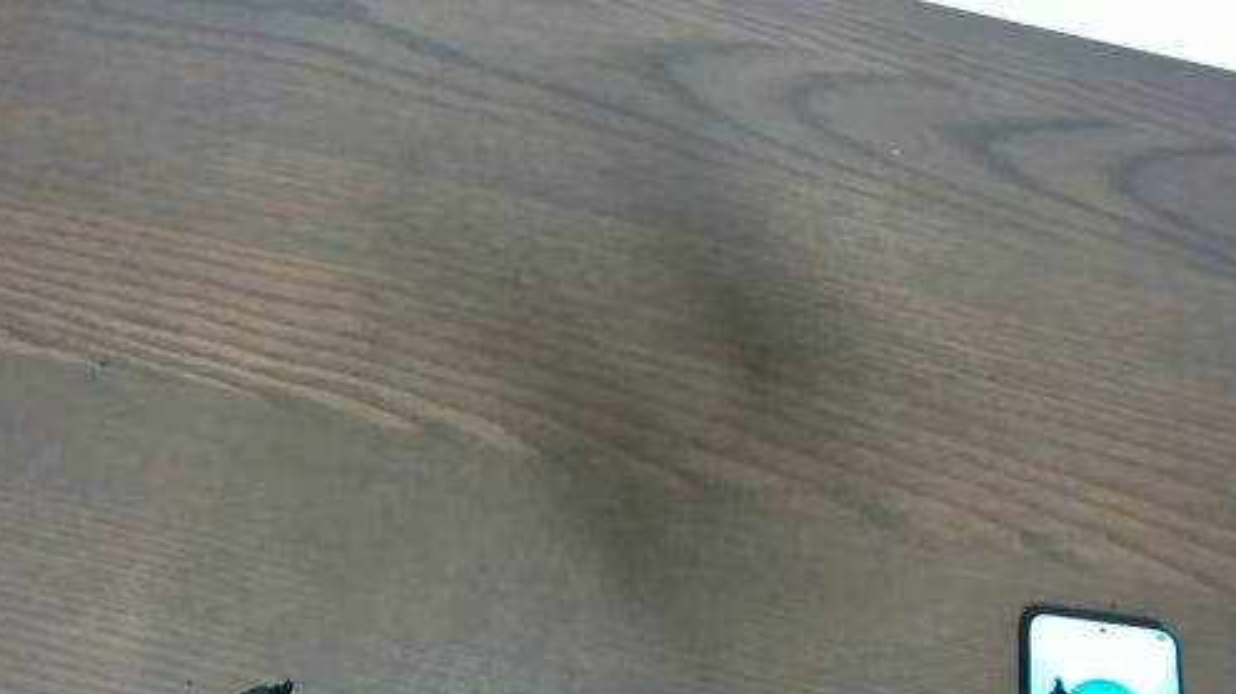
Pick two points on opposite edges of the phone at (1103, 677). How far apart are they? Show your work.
Physical size ≈ 7.7 cm
Edges: (1020, 664), (1183, 691)
Size in the image = √((1183 − 1020)² + (691 − 664)²) = 165 px
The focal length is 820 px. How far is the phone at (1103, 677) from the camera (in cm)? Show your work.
Depth = focal length × physical size ÷ size in the image = 820 × 7.7 ÷ 165 = 38.3 cm
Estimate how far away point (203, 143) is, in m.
0.431
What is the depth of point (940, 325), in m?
0.436
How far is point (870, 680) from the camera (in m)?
0.372
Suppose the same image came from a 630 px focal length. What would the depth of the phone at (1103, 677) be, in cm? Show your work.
Depth = focal length × physical size ÷ size in the image = 630 × 7.7 ÷ 165 = 29.4 cm
